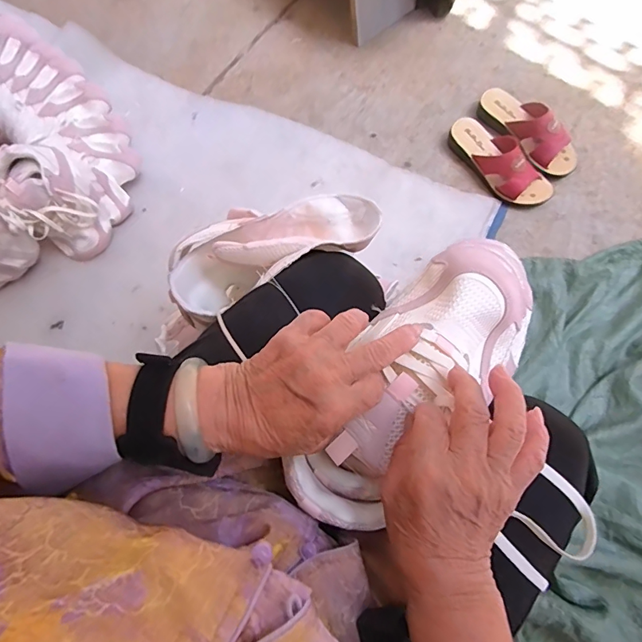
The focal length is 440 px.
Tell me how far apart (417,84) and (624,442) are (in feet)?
2.604

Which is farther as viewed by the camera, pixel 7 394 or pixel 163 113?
pixel 163 113

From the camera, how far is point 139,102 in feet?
3.013

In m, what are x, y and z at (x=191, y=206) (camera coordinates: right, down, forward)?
(-0.264, -0.234, 0.898)

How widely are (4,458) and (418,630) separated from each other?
0.251m

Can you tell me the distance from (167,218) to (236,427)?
722 millimetres

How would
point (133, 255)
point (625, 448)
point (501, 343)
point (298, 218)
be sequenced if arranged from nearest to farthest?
1. point (501, 343)
2. point (298, 218)
3. point (625, 448)
4. point (133, 255)

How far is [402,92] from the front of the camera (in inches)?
36.69

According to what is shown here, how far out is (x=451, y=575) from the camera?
251mm

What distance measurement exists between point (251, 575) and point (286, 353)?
4.86 inches

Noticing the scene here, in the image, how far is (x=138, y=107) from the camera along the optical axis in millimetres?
915

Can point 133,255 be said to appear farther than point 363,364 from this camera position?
Yes

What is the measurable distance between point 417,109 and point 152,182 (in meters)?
0.569

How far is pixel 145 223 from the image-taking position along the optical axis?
0.881 m

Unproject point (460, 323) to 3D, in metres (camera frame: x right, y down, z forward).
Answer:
(0.104, 0.002, 0.328)

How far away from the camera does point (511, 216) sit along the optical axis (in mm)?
851

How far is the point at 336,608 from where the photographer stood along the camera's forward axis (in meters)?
0.295

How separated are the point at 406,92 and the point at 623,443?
78.8 cm

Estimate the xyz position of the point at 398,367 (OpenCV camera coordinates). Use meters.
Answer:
(0.056, 0.034, 0.322)

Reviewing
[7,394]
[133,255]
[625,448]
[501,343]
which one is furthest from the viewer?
[133,255]

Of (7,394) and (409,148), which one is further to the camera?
(409,148)

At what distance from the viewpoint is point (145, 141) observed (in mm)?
903

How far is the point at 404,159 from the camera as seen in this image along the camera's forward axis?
2.947ft
